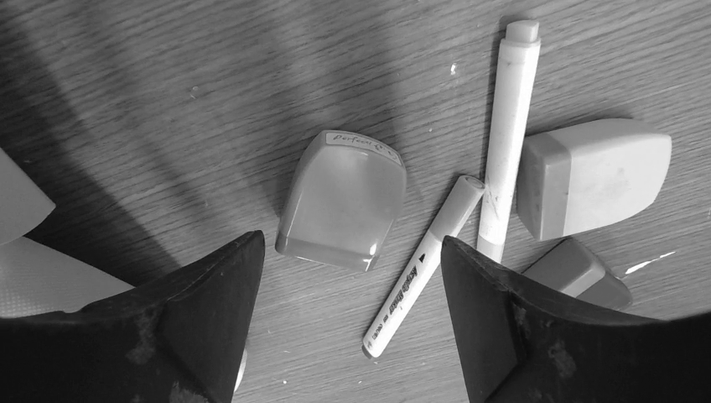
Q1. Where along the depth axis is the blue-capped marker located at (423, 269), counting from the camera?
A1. From the viewpoint of this photo, the blue-capped marker located at (423, 269) is 6.8 in away.

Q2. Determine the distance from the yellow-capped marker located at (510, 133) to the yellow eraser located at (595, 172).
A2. The Euclidean distance from the yellow-capped marker located at (510, 133) to the yellow eraser located at (595, 172) measures 1.4 in.

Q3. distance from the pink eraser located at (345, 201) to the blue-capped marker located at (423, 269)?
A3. The vector from the pink eraser located at (345, 201) to the blue-capped marker located at (423, 269) has a length of 2.4 in.

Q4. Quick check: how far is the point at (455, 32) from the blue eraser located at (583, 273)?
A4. In the real scene, the point at (455, 32) and the blue eraser located at (583, 273) are separated by 4.9 in, point to point.

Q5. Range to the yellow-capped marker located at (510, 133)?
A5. Measured from the camera, the yellow-capped marker located at (510, 133) is 5.4 in away.

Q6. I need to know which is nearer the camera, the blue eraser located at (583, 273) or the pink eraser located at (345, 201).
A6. Looking at the blue eraser located at (583, 273) and the pink eraser located at (345, 201), the camera sits closer to the pink eraser.

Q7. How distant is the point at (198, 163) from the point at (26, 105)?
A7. From the point at (26, 105) to the point at (198, 163) it is 2.3 in.

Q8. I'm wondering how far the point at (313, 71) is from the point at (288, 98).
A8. Going straight from the point at (288, 98) to the point at (313, 71) covers 0.5 in.

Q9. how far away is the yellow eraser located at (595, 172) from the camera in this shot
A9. Along the camera's viewing axis, the yellow eraser located at (595, 172) is 5.4 in out.

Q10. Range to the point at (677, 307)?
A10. In camera coordinates, the point at (677, 307) has a depth of 8.9 in.

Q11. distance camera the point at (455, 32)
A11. The camera is separated from the point at (455, 32) by 4.9 in.

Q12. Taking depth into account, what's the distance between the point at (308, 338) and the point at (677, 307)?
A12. Measured point to point, the point at (308, 338) and the point at (677, 307) are 9.1 in apart.

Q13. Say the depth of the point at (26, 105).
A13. In this image, the depth of the point at (26, 105) is roughly 5.0 in.

